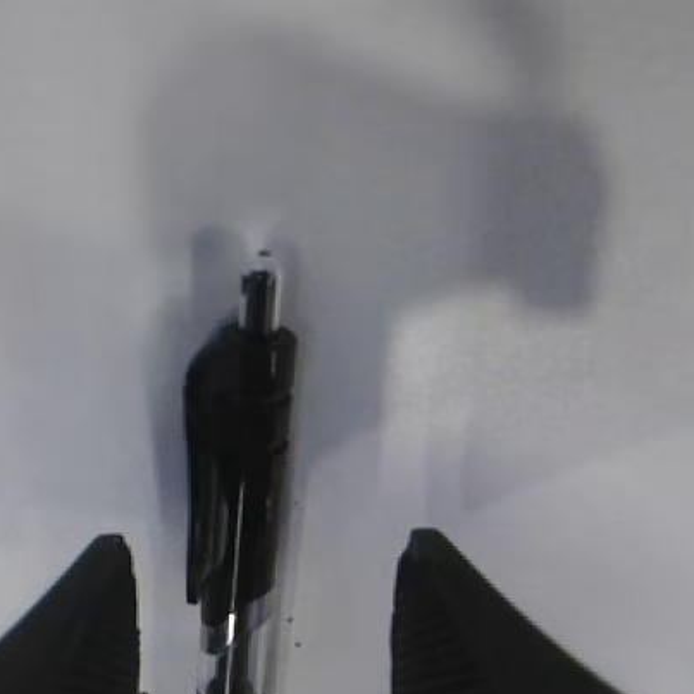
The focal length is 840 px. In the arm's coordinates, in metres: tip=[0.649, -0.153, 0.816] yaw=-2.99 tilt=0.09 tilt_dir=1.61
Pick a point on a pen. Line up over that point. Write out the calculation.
Pen: at (236, 519)
Where the gripper would land: (261, 525)
Error right in the image ~ -0.004 m
Error up in the image ~ 0.001 m
Image right, in the arm's axes = (cos(yaw), sin(yaw)) = (cos(-2.99), sin(-2.99)) = (-0.989, -0.151)
Image up, in the arm's axes = (-sin(yaw), cos(yaw)) = (0.151, -0.989)
Move = error right * image right + error up * image up = -0.004 * (-0.989, -0.151) + 0.001 * (0.151, -0.989) = (0.004, 0.000) m
Target = tip + move = (0.649, -0.153) + (0.004, 0.000) = (0.653, -0.153) m
Distance to move = sqrt(0.004**2 + 0.000**2) = 0.004 m
Lined up before moving (within 0.02 m)? 0.004 < 0.02, so yes
